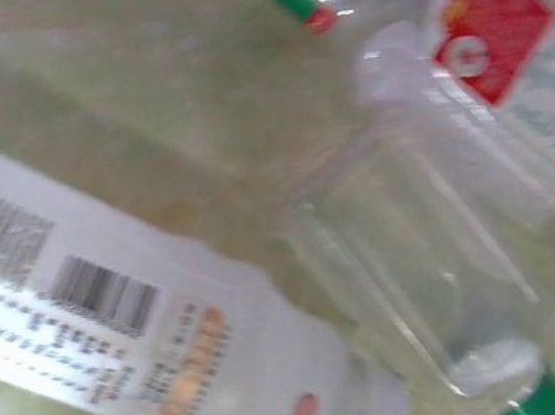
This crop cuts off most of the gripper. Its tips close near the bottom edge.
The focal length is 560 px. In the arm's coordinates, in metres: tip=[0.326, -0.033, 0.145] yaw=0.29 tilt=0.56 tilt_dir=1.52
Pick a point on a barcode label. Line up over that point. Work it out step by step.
Barcode label: pixel (77, 307)
Where the gripper would land: (164, 343)
Gap right in the picture ≈ -0.025 m
Gap up in the picture ≈ 0.012 m
Picture right, in the arm's axes = (cos(yaw), sin(yaw)) = (cos(0.29), sin(0.29)) = (0.958, 0.286)
Picture up, in the arm's axes = (-sin(yaw), cos(yaw)) = (-0.286, 0.958)
Move = gap right · picture right + gap up · picture up = -0.025 · (0.958, 0.286) + 0.012 · (-0.286, 0.958) = (-0.027, 0.004) m
Target = tip + move = (0.326, -0.033) + (-0.027, 0.004) = (0.299, -0.029) m
Distance to move = √((-0.027)² + 0.004²) = 0.027 m
Lined up before the move (within 0.02 m)? 0.027 ≥ 0.02, so no
